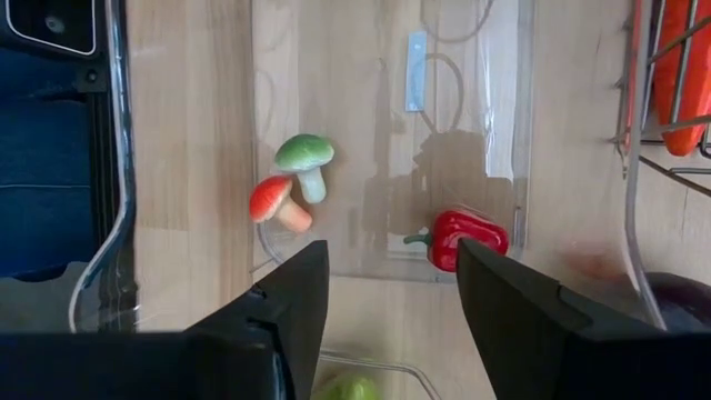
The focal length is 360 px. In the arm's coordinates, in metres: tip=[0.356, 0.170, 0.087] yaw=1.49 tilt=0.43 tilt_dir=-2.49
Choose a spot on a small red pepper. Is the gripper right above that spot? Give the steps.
Small red pepper: at (460, 222)
Going straight down, the gripper lands at: (421, 229)
Error right in the image ≈ 0.021 m
Error up in the image ≈ 0.007 m
Image right, in the arm's axes = (cos(yaw), sin(yaw)) = (cos(1.49), sin(1.49)) = (0.081, 0.997)
Image up, in the arm's axes = (-sin(yaw), cos(yaw)) = (-0.997, 0.081)
Move = error right × image right + error up × image up = 0.021 × (0.081, 0.997) + 0.007 × (-0.997, 0.081) = (-0.005, 0.022) m
Goal = tip + move = (0.356, 0.170) + (-0.005, 0.022) = (0.351, 0.192) m
Distance to move = √((-0.005)² + 0.022²) = 0.023 m
Lined up (within 0.02 m)? 0.023 ≥ 0.02, so no
